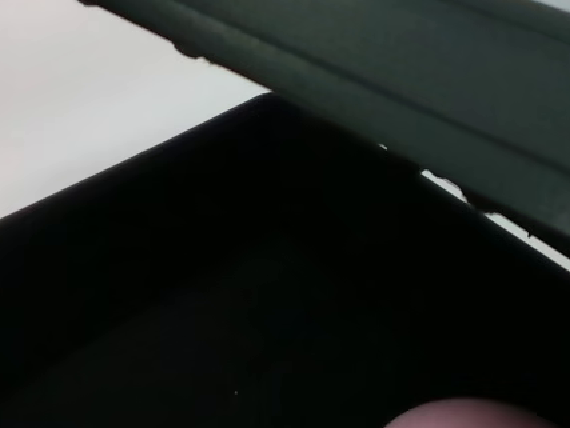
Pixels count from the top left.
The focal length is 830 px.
Which sits further from the lens, the spot at pixel <378, 343> or the spot at pixel <463, 26>?
spot at pixel <378, 343>

The spot at pixel <361, 374> or the spot at pixel <16, 224>: which one is farther away from the camera?
spot at pixel <361, 374>

In terms of distance to the camera, which is greater: the spot at pixel <369, 104> or the spot at pixel <18, 292>?
spot at pixel <18, 292>

How far away does the spot at pixel <415, 18> sit from the point where this was shot? Give it in centimeters. Roughly is fine.
11

